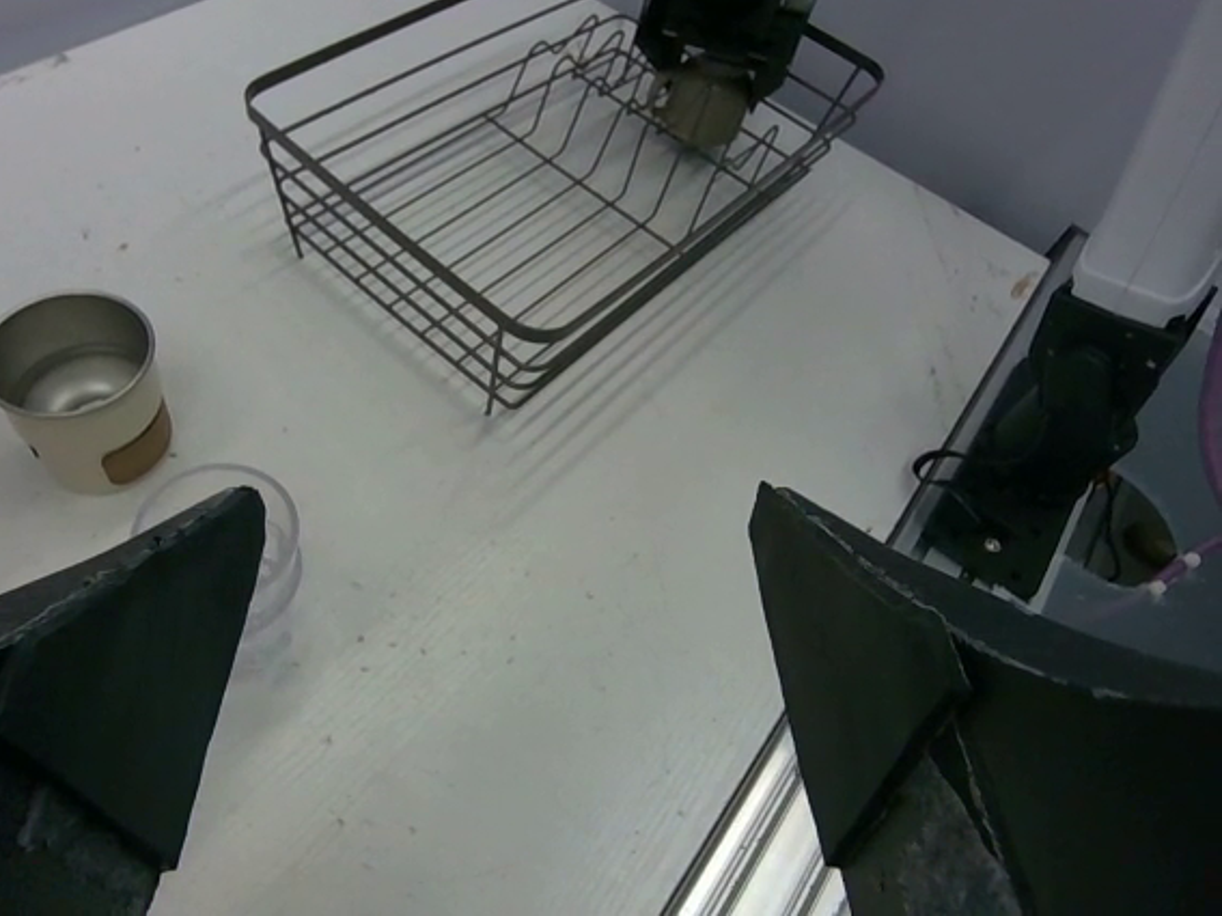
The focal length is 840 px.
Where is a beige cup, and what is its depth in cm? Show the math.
Pixel: (65, 365)
Edge pixels: (26, 305), (154, 465)
Apparent span = sqrt((154 - 26)**2 + (465 - 305)**2) = 205 px
True span ~ 9.9 cm
Depth = focal length * true span / apparent span = 840 * 9.9 / 205 = 40.6 cm
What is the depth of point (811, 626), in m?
0.119
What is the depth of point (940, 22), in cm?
69.6
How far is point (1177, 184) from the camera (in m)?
0.388
